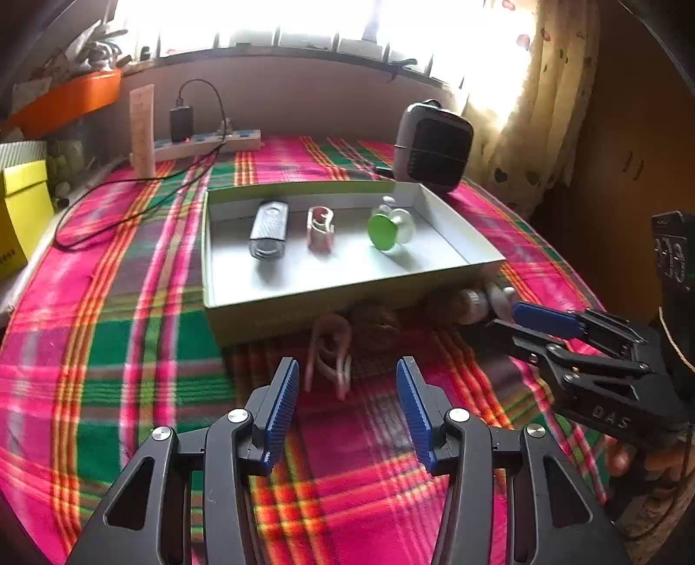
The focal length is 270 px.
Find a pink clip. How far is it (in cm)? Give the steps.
Pixel: (321, 226)
Edge pixels: (306, 230), (334, 230)
Size in pixels = 334 - 306 = 28 px
Actual size ~ 2.3 cm
Distance from the camera = focal length * actual size / size in pixels = 270 * 2.3 / 28 = 22.2 cm
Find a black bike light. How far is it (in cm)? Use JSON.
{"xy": [267, 232], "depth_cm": 19.0}
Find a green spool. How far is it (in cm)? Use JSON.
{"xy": [381, 232], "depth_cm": 22.9}
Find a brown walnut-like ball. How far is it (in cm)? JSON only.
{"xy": [375, 321], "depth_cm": 15.0}
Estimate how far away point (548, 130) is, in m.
0.552
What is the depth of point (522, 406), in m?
0.149
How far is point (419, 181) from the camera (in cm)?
36.2
